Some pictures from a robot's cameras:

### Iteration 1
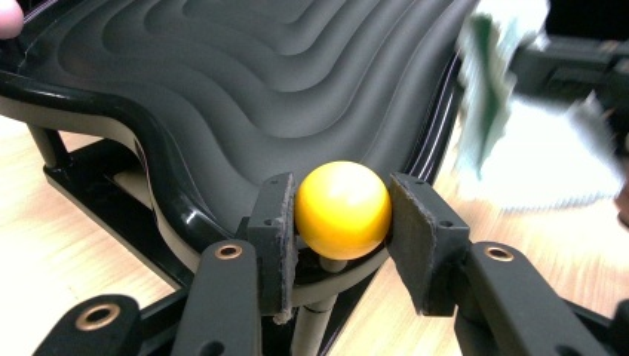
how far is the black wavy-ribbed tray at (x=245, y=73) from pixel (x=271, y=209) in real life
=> Approximately 12.3 centimetres
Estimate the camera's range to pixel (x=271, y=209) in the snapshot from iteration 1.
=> Approximately 8.3 centimetres
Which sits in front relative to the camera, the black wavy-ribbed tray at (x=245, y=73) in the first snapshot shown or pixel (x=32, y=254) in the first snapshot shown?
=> The black wavy-ribbed tray at (x=245, y=73) in the first snapshot shown

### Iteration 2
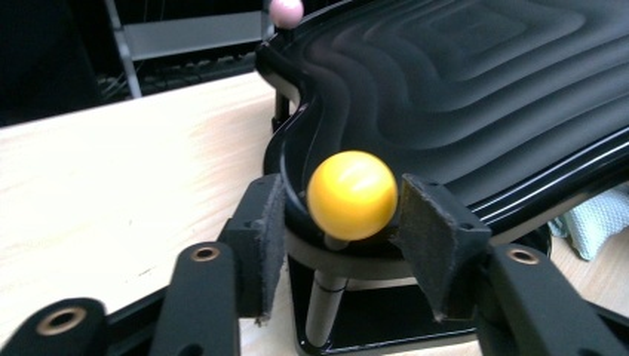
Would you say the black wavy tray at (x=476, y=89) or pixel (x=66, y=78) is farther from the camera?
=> Pixel (x=66, y=78)
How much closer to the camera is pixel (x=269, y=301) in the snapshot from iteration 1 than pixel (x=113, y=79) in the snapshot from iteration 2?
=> 163.3 centimetres
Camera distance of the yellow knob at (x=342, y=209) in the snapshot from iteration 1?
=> Approximately 9.0 centimetres
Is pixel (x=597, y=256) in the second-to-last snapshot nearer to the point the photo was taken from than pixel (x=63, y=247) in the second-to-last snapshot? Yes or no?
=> No
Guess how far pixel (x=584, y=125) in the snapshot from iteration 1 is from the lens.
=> Approximately 16.1 centimetres
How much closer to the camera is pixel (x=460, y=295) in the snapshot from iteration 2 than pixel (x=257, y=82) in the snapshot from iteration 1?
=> 10.7 centimetres
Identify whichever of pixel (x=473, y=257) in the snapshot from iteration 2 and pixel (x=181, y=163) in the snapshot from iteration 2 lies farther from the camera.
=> Pixel (x=181, y=163) in the snapshot from iteration 2
